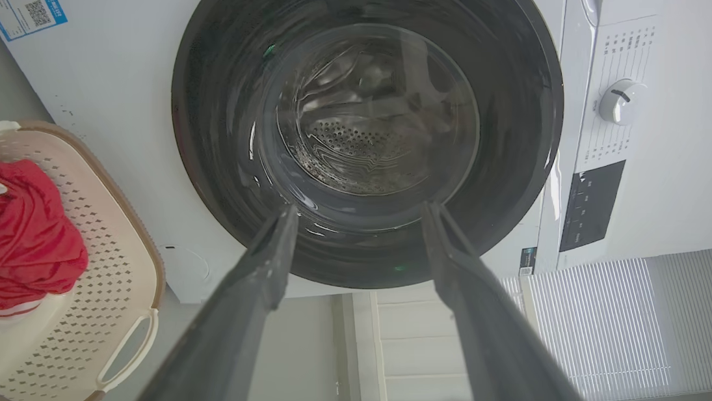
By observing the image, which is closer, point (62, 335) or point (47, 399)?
point (47, 399)

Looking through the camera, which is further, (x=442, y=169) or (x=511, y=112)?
(x=442, y=169)

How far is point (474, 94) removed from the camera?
1.290 feet

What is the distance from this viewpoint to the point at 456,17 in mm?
336

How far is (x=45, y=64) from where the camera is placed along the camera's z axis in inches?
16.58

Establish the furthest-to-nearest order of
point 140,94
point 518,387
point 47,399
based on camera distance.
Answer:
point 140,94 → point 47,399 → point 518,387

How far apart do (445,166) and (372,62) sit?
0.610 ft

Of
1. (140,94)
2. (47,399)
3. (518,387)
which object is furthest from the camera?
(140,94)

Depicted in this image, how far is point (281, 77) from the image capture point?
0.425 m

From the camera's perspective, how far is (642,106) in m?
0.397

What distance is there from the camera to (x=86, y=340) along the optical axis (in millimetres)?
433

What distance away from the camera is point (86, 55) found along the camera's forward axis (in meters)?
0.409

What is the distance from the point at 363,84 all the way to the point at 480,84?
0.532 ft

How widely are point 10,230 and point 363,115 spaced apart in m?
0.444

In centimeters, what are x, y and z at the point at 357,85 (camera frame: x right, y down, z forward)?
(0.1, -16.6, 45.8)

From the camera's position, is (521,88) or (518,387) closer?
(518,387)

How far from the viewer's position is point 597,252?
1.810 feet

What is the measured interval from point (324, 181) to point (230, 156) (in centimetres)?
16.4

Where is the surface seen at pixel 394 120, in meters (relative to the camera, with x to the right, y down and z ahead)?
(0.057, -0.121, 0.480)

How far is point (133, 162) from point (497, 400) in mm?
584

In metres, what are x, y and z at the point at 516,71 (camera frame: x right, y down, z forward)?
(0.183, -0.148, 0.353)

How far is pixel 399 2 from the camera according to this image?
34.1 cm

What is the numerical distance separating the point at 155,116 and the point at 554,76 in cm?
52.3
